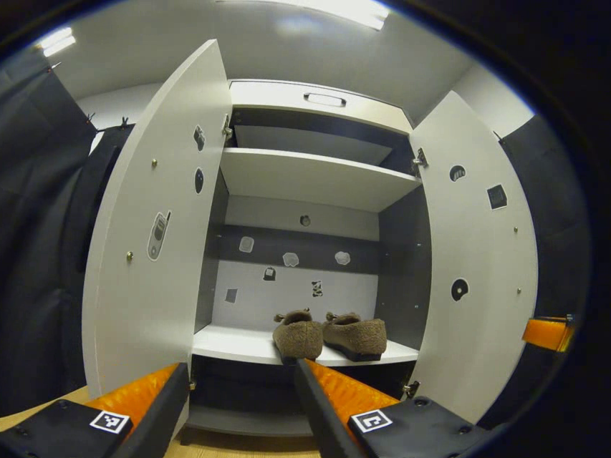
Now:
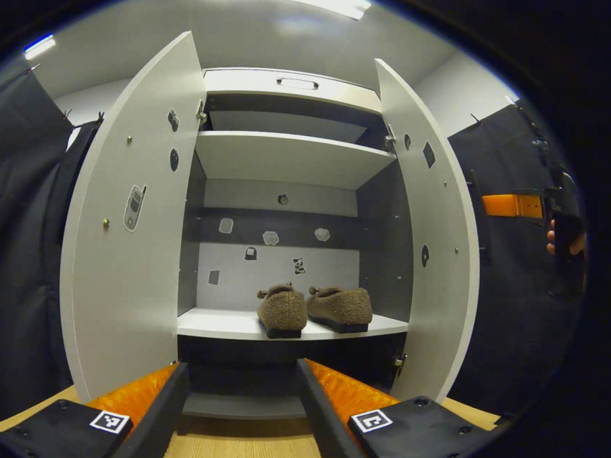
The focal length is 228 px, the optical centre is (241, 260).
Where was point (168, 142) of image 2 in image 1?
[193, 161]
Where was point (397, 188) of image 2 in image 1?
[420, 214]
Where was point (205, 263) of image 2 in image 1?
[224, 281]
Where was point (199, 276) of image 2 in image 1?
[216, 294]
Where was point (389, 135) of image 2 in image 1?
[417, 158]
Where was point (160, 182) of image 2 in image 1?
[184, 206]
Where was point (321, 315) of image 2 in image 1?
[336, 341]
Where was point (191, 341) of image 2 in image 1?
[205, 361]
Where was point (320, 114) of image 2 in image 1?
[346, 132]
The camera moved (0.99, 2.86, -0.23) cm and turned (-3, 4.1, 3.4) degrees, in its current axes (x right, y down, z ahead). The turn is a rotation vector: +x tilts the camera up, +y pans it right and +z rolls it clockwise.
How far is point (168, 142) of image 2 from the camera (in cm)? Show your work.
Match in image 1: (193, 161)
Lens distortion: too large to triangulate
Depth by eye: about 28.9 cm
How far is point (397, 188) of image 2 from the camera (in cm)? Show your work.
Match in image 1: (420, 214)
Lens distortion: too large to triangulate
Depth by eye: about 44.8 cm
